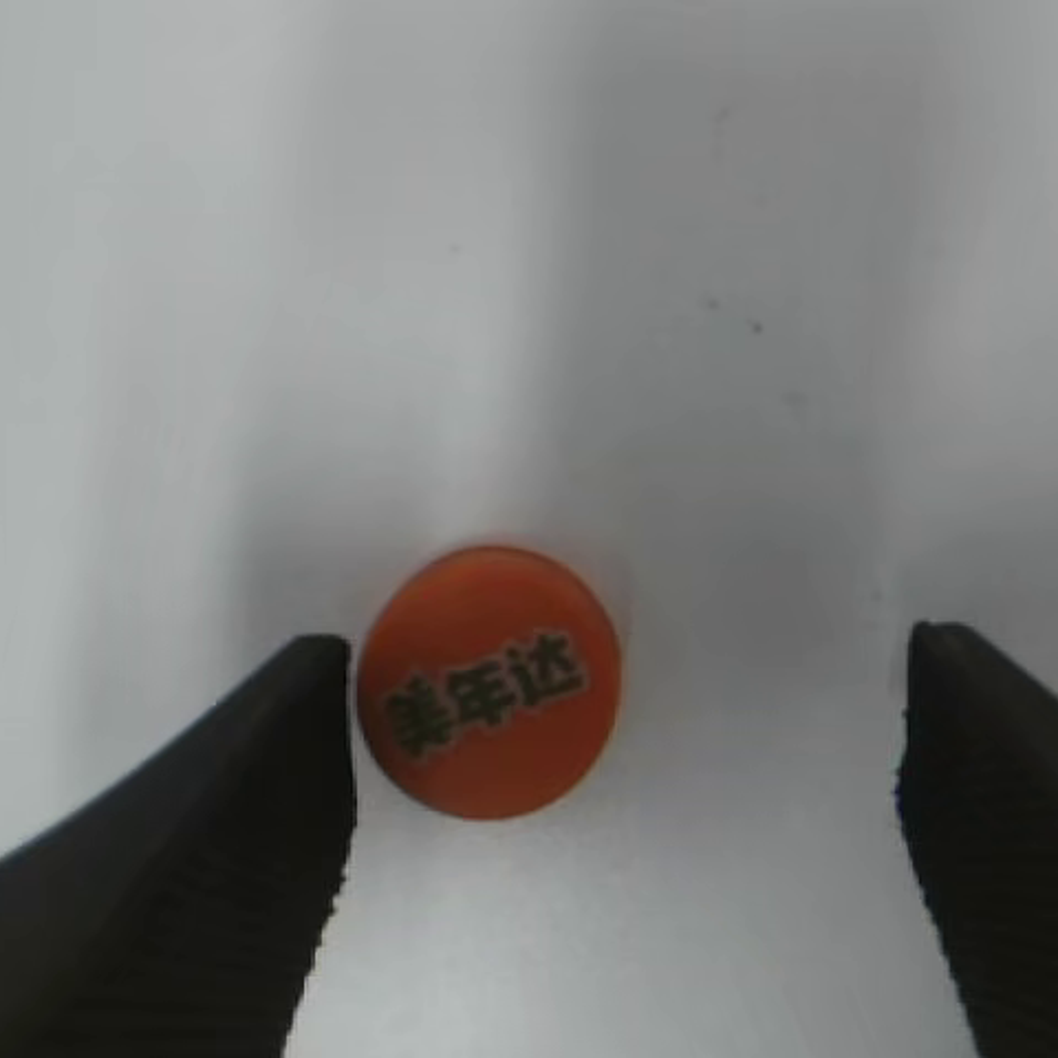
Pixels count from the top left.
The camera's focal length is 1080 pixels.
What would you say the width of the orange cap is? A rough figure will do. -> 0.03 m.
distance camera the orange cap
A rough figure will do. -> 0.11 m.
